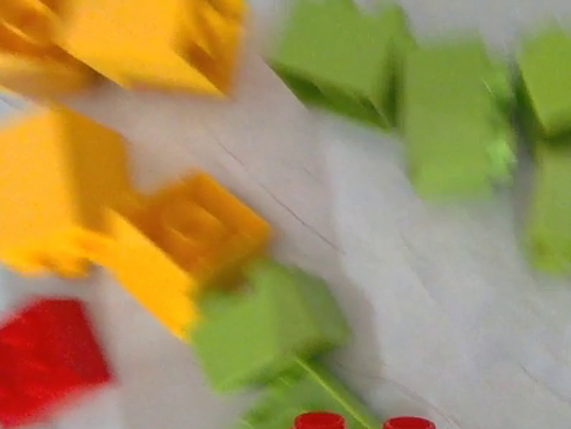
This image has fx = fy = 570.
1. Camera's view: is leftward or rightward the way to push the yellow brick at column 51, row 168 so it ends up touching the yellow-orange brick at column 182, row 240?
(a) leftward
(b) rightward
b
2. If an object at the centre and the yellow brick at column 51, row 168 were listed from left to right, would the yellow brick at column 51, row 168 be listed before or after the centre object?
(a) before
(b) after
a
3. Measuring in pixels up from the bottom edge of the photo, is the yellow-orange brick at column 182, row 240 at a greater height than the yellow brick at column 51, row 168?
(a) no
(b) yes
a
